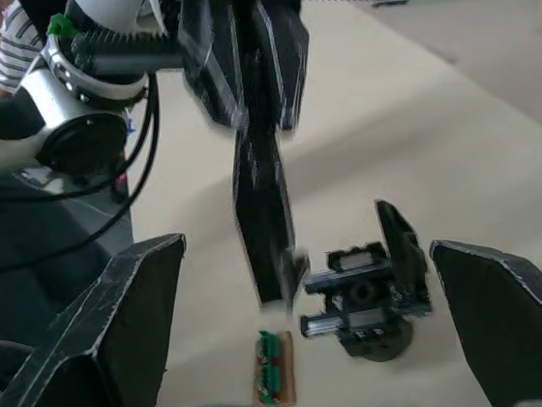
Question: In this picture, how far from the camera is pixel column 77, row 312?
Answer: 6.5 centimetres

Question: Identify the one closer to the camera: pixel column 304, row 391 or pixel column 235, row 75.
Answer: pixel column 235, row 75

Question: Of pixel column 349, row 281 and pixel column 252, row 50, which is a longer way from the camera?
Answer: pixel column 349, row 281

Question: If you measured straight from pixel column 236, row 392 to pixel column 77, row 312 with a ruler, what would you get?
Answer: 24.5 centimetres

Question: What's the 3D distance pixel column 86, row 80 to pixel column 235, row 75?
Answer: 20.1 centimetres

